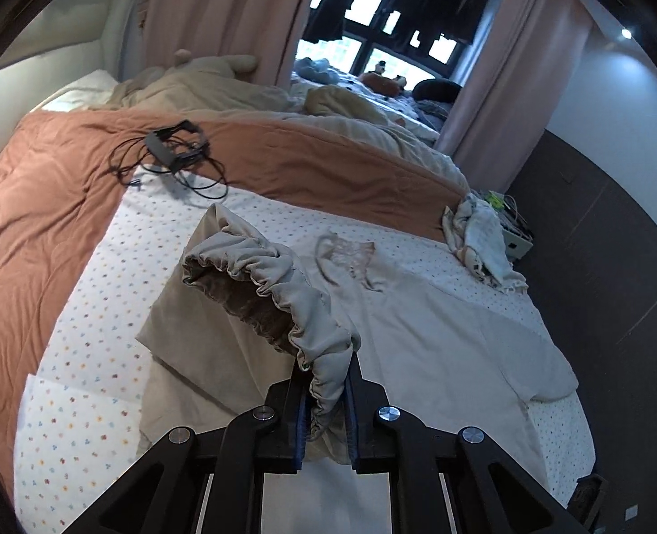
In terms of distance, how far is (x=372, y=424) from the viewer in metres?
0.068

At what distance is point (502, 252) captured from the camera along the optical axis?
0.866 meters

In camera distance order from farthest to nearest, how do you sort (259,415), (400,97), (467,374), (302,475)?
1. (400,97)
2. (467,374)
3. (302,475)
4. (259,415)

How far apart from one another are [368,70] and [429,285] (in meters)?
2.193

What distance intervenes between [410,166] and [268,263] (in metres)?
0.820

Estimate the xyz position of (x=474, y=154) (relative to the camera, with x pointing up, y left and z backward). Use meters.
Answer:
(0.732, -0.924, -1.479)

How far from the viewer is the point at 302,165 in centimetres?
67.3

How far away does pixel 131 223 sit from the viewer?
45.4 cm

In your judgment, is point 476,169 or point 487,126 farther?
point 476,169

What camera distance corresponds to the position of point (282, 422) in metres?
0.069

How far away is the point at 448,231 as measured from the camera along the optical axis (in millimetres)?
858

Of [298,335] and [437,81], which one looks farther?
[437,81]

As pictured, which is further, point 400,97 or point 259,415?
point 400,97

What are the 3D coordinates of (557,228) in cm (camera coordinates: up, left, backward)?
(29.6, -152.4, -135.5)

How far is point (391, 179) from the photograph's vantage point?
777 millimetres

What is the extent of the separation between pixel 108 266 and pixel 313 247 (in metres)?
0.398

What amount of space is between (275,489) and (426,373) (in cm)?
31.5

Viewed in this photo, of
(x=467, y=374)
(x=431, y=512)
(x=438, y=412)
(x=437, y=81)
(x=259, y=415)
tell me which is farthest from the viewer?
(x=437, y=81)

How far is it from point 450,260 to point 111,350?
0.818 metres

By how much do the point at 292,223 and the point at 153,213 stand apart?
31.6cm

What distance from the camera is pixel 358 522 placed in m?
0.223

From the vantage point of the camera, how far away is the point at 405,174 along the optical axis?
79.1cm

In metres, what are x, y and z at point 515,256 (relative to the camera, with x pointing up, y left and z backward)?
(0.094, -1.281, -1.573)
